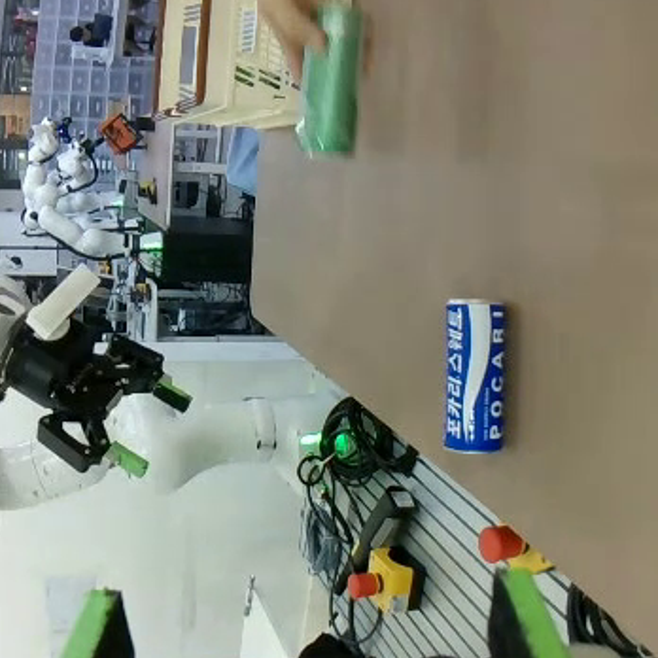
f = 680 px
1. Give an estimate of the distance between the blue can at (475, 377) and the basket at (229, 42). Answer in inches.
20.7in
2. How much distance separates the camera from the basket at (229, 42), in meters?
0.788m
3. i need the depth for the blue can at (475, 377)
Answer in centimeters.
56.6cm
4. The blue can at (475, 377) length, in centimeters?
13.0cm
